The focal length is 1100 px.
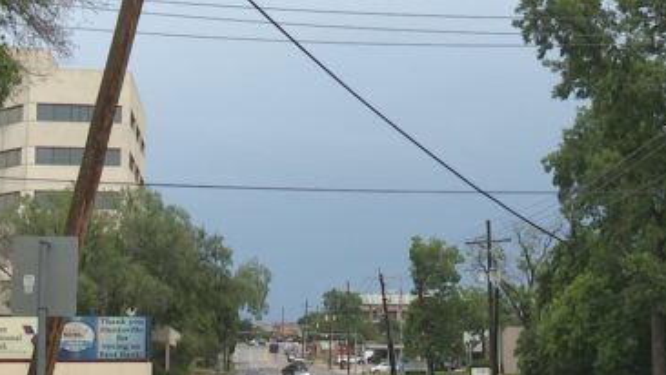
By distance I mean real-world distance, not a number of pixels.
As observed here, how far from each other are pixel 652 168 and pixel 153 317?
2500cm

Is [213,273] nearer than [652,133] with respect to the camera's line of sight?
No

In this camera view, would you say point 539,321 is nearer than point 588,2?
No

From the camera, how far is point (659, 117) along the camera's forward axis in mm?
48194

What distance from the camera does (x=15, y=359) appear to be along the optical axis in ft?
123

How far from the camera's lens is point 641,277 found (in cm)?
4813

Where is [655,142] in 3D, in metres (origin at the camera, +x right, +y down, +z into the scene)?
(14.26, -1.97, 47.85)

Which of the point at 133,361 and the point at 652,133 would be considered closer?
the point at 133,361

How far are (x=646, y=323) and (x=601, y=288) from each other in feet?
9.11

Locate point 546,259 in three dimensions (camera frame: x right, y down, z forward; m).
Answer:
(14.67, 4.93, 74.52)

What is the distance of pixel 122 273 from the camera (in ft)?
167

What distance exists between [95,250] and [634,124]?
2505cm

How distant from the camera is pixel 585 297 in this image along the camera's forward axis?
180ft

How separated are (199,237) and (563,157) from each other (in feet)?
73.5

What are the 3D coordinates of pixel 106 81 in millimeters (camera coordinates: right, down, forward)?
(-2312, -1085, 11497)

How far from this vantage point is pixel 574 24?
49.1 m

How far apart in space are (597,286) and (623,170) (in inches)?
296

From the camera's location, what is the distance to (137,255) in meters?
56.2

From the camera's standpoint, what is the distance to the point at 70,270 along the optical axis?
1025cm

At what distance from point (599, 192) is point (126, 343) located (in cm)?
2269

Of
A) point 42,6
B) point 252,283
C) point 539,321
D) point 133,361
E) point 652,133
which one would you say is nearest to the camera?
point 42,6

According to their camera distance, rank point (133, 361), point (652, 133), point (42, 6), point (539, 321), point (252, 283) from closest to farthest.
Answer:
point (42, 6), point (133, 361), point (652, 133), point (539, 321), point (252, 283)

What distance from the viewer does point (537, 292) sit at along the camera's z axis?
6848 cm
